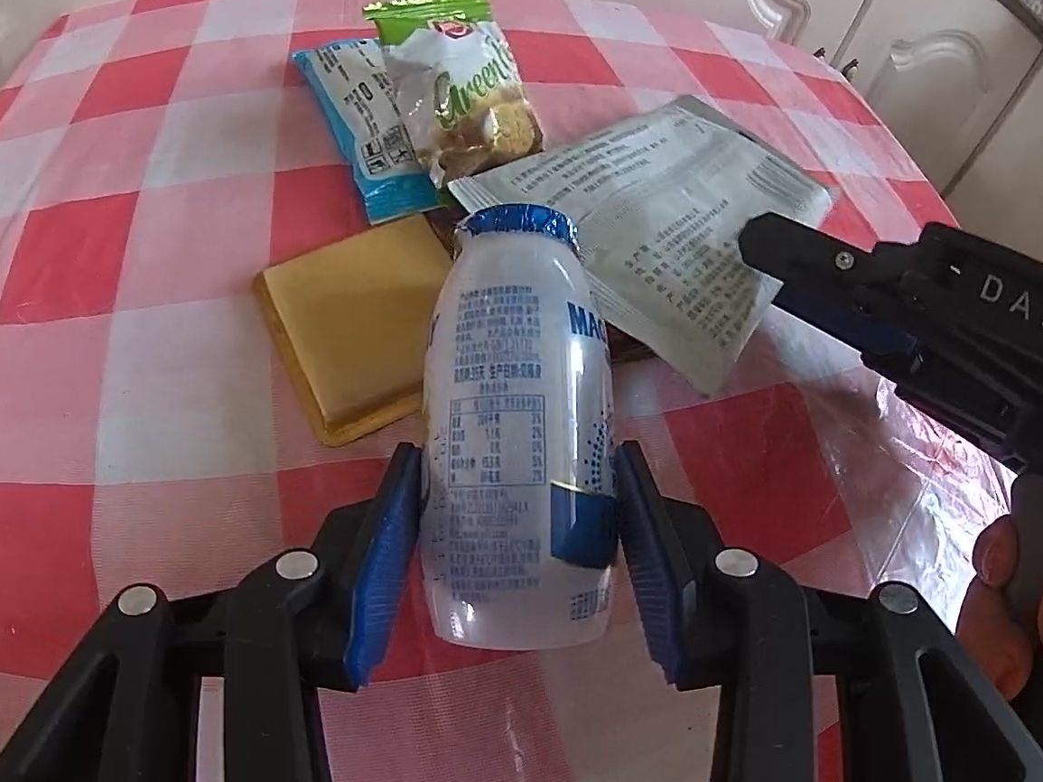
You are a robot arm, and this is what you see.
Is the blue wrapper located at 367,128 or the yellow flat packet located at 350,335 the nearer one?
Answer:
The closer one is the yellow flat packet.
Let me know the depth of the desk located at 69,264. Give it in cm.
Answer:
That's 14.6 cm.
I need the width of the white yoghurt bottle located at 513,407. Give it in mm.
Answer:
About 38 mm across.
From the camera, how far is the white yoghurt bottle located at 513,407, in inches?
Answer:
It's about 4.0 in away.
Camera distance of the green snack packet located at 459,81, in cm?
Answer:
The green snack packet located at 459,81 sits about 16.6 cm away.
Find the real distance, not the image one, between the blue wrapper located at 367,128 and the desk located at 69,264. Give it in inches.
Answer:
4.8 in or so.
